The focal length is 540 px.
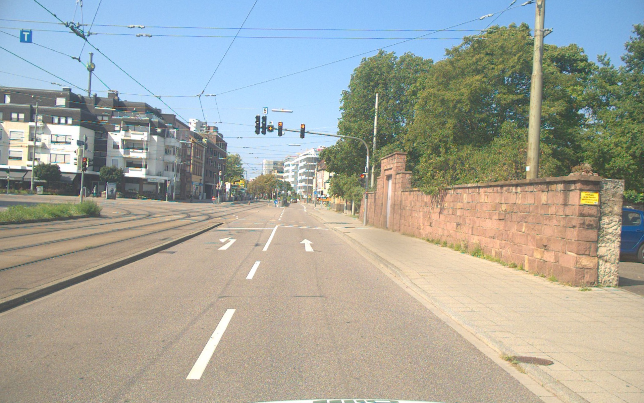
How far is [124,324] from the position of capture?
647cm

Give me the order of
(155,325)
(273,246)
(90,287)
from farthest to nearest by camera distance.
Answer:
(273,246) > (90,287) > (155,325)

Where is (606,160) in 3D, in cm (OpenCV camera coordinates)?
(1579, -205, 3065)

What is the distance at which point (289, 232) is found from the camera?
24.3 metres

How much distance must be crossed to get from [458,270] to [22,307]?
8.12 meters

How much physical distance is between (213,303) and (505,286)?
5.21 meters

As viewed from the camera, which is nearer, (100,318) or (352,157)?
(100,318)

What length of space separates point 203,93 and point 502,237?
14.6 m

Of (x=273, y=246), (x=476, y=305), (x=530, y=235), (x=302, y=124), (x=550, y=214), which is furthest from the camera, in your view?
(x=302, y=124)

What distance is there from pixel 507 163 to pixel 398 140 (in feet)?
83.0

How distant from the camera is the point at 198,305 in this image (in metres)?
7.82

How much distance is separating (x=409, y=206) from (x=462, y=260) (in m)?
10.9

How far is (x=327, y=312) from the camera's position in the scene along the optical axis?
7.45 m

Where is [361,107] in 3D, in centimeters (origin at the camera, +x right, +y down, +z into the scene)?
(296, -744, 4660)

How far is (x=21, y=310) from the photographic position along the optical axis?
7.27 m

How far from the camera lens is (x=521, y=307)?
7.92 meters

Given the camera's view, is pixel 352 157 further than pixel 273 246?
Yes

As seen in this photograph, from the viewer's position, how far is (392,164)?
2897 cm

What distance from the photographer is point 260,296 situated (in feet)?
28.7

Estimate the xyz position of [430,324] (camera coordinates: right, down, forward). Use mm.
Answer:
(1322, 1527, 6903)

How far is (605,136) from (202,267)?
27838 millimetres

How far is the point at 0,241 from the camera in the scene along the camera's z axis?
14694mm

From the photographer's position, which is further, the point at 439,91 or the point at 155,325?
the point at 439,91
